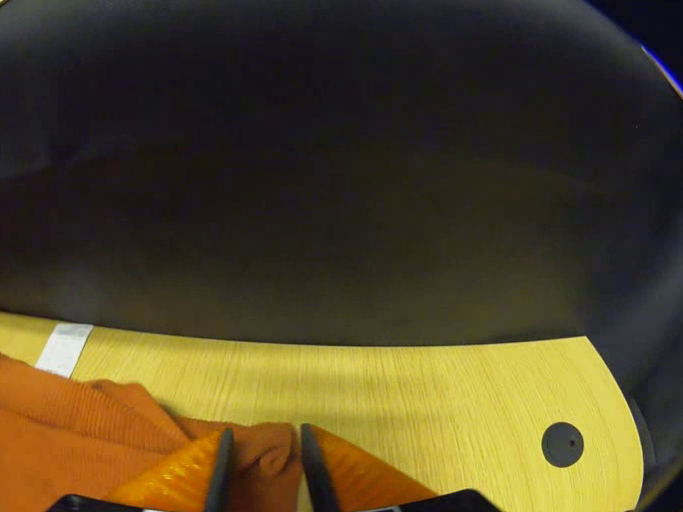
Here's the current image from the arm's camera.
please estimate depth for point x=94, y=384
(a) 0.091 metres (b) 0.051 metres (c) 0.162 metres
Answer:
c
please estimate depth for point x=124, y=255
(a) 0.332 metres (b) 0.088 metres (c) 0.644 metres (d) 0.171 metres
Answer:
d
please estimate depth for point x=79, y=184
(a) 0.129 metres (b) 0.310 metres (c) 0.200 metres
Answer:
a
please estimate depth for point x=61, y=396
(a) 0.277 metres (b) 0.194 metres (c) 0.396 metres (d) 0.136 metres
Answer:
d
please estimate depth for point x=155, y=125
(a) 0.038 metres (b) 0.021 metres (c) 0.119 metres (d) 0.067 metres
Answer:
c
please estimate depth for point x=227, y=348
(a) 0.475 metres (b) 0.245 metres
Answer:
b
